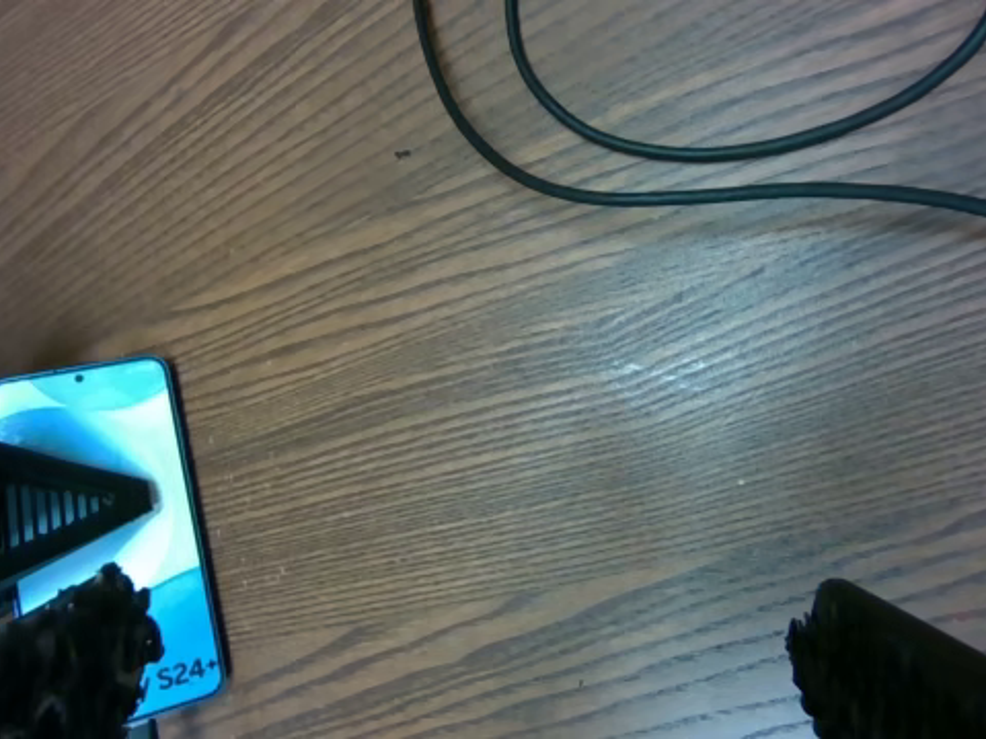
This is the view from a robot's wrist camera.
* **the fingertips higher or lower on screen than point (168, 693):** Higher
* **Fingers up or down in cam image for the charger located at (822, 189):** Up
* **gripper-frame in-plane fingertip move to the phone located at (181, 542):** 14.0 cm left, 12.7 cm down
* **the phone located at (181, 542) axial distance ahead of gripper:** 16.8 cm
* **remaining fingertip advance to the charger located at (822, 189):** 14.7 cm
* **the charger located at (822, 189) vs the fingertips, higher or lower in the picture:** Higher
